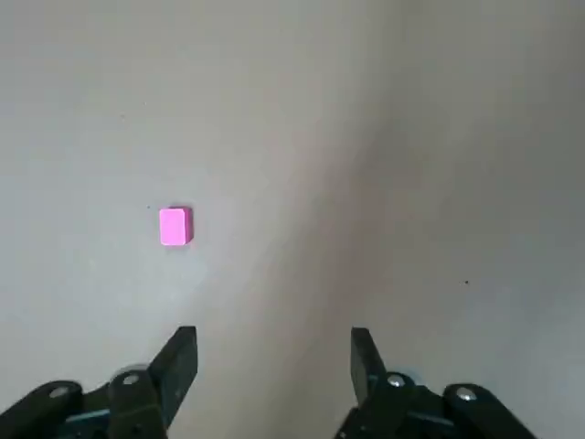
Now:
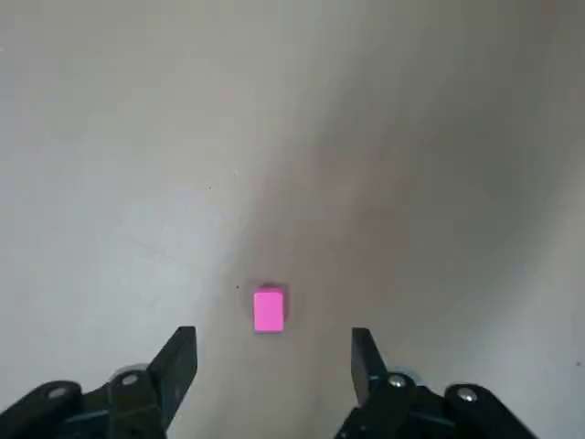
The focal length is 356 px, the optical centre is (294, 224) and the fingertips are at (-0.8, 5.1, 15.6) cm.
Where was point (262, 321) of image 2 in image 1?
[168, 235]
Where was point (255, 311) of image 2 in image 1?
[161, 226]
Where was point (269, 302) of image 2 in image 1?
[173, 218]
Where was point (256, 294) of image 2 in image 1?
[161, 211]
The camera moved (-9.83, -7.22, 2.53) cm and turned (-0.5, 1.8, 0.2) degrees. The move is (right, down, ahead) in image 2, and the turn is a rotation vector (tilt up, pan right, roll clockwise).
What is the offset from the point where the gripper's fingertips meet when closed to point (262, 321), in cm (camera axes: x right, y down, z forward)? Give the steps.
Match in image 1: (168, 235)
Lens distortion: small
Without the rotation = (168, 235) rotated by (0.5, -1.8, -0.2) degrees = (155, 232)
Shift in x = 155 - 262 = -107 px
Pixels from centre = 155 - 294 = -139 px
Depth = (focal length * move right - pixels from centre * move ahead) / shift = (356 * (-9.83) - (-139) * 2.53) / (-107) = (-3499.48 - (-351.67)) / (-107) = -3147.81 / (-107) = 29.4 cm
Right of the camera = (x - centre x) * depth / focal length = (262 - 294) * 29.4 / 356 = -2.6 cm
Down from the camera = (y - centre y) * depth / focal length = (321 - 224) * 29.4 / 356 = 8.0 cm
Offset = (right, down, depth) - fingertips = (-2.6, 8.0, 29.4) - (-0.8, 5.1, 15.6) = (-1.8, 2.9, 13.8) cm
Is that point where the fingertips would close? no
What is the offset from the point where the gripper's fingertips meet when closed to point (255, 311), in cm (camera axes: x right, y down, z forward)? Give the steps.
Match in image 1: (161, 226)
Lens distortion: small
Without the rotation = (161, 226) rotated by (0.5, -1.8, -0.2) degrees = (148, 223)
Shift in x = 148 - 255 = -107 px
Pixels from centre = 148 - 294 = -146 px
Depth = (focal length * move right - pixels from centre * move ahead) / shift = (356 * (-9.83) - (-146) * 2.53) / (-107) = (-3499.48 - (-369.38)) / (-107) = -3130.1 / (-107) = 29.3 cm
Right of the camera = (x - centre x) * depth / focal length = (255 - 294) * 29.3 / 356 = -3.2 cm
Down from the camera = (y - centre y) * depth / focal length = (311 - 224) * 29.3 / 356 = 7.2 cm
Offset = (right, down, depth) - fingertips = (-3.2, 7.2, 29.3) - (-0.8, 5.1, 15.6) = (-2.4, 2.1, 13.7) cm
Is that point where the fingertips would close? no
